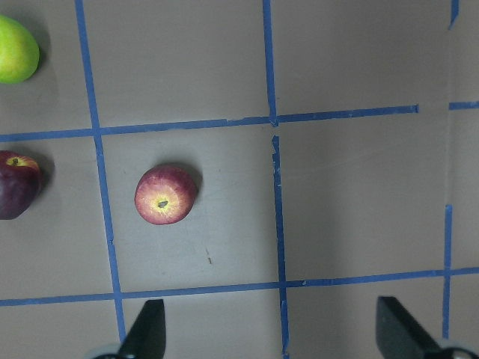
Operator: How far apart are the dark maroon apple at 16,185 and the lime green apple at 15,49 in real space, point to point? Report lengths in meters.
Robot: About 0.160 m.
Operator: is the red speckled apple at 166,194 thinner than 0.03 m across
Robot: No.
